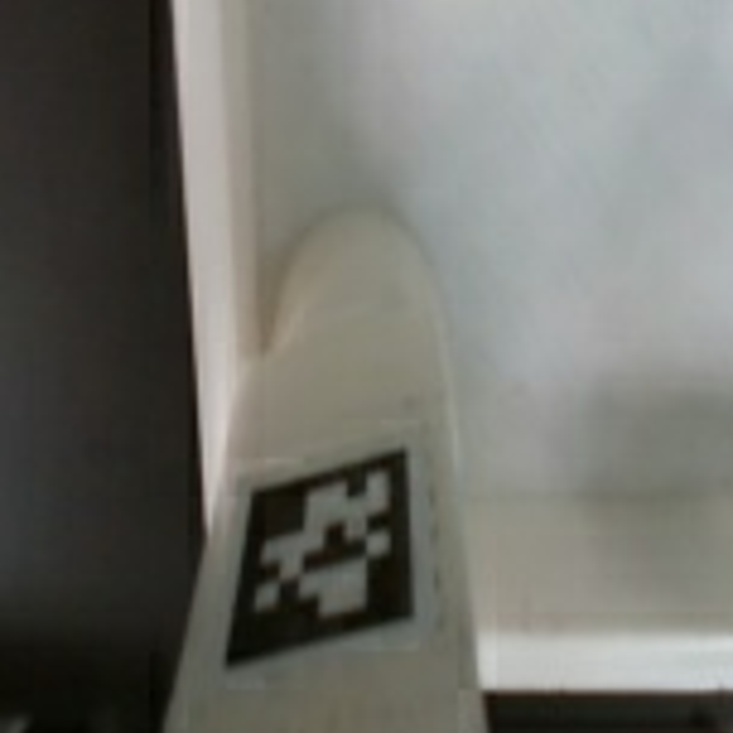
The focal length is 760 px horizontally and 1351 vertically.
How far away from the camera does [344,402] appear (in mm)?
110

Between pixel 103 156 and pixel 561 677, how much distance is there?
0.10 metres

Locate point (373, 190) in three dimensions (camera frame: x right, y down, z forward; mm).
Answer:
(1, -18, 140)

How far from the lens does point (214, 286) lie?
0.380ft

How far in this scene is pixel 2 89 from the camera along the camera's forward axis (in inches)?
5.34

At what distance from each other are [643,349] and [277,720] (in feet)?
0.32

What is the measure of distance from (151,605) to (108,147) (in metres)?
0.06

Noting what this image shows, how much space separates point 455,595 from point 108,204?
0.285ft

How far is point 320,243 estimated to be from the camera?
142mm

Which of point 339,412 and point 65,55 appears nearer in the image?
point 339,412

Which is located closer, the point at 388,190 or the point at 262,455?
the point at 262,455

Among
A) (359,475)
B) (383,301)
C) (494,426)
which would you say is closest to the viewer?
(359,475)

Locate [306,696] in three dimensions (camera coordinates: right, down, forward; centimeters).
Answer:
(-0.6, 1.9, 7.9)

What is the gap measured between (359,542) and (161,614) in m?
0.09

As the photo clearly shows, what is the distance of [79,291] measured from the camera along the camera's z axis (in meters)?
0.14

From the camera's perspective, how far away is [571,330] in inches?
5.85

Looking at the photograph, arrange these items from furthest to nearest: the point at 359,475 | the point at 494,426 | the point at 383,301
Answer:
the point at 494,426 > the point at 383,301 > the point at 359,475

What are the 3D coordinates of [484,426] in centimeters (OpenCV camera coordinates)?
(2.4, 0.7, 15.3)

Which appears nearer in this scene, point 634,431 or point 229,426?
point 229,426

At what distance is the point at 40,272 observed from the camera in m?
0.14

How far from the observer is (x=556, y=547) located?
0.15 meters

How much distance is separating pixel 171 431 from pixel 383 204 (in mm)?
51

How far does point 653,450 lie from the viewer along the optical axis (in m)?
0.15
